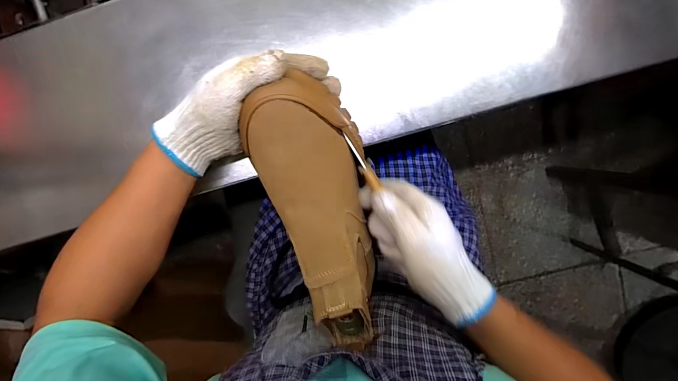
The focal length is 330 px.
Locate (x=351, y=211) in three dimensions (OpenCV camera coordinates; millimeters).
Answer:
(13, 22, 358)

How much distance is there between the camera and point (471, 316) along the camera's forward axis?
317 mm

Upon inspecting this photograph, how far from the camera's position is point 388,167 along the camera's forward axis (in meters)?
0.55

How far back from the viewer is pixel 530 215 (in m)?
1.13

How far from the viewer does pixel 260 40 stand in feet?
1.25

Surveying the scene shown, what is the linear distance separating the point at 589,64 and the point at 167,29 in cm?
46.8

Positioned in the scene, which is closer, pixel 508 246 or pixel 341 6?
pixel 341 6

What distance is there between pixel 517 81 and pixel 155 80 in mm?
410

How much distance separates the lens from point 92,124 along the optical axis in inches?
15.91

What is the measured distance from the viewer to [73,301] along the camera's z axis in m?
0.30

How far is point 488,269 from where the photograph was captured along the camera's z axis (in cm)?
115.6

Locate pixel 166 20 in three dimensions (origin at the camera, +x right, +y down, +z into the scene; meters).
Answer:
(-0.196, -0.193, 0.372)

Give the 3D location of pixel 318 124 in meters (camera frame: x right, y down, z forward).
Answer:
(-0.020, -0.062, 0.316)

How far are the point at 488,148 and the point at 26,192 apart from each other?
3.677 feet

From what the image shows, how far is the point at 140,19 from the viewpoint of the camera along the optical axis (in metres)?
0.37

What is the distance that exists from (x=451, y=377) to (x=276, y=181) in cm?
23.2

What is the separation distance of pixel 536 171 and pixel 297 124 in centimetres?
105.0

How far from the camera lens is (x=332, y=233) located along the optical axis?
326mm

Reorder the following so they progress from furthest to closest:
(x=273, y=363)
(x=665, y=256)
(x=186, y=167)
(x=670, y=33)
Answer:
(x=665, y=256)
(x=670, y=33)
(x=186, y=167)
(x=273, y=363)

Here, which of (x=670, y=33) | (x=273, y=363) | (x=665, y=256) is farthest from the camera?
(x=665, y=256)

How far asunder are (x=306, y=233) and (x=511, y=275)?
1.07m

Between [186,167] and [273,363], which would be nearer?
[273,363]
